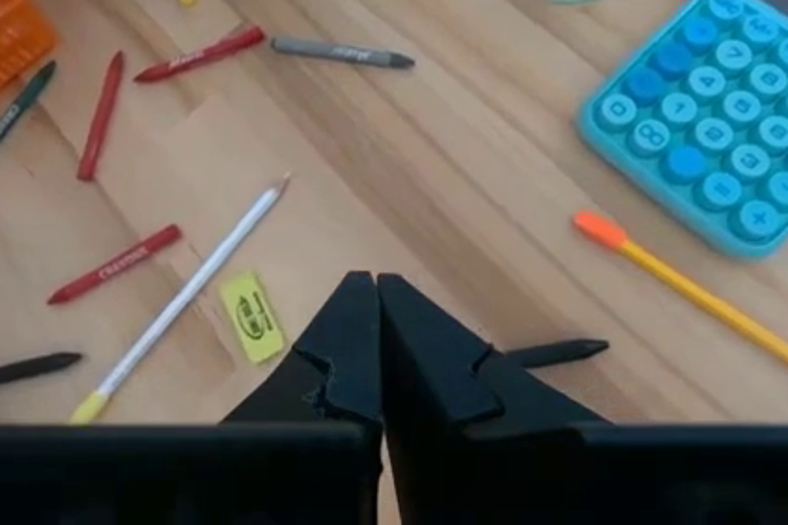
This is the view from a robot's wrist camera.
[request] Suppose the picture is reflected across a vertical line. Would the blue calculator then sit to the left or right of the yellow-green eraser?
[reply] left
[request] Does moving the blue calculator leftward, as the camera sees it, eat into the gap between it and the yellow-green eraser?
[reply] yes
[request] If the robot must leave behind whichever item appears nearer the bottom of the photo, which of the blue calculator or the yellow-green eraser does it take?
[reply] the blue calculator
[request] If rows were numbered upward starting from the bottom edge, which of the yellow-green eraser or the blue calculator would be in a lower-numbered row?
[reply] the yellow-green eraser
